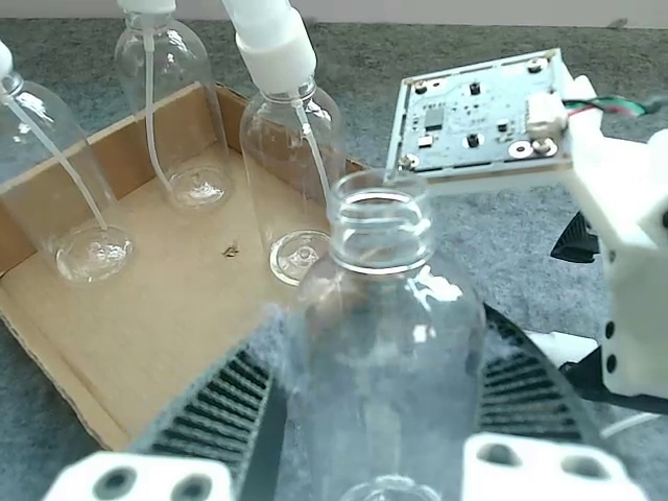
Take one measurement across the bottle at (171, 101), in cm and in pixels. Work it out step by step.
True size ~ 4.2 cm
Opposite edges: (133, 112), (215, 90)
Apparent size = sqrt((215 - 133)**2 + (112 - 90)**2) = 85 px
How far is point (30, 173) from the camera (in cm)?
19.5
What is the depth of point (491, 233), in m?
0.26
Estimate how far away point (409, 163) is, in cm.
11.0
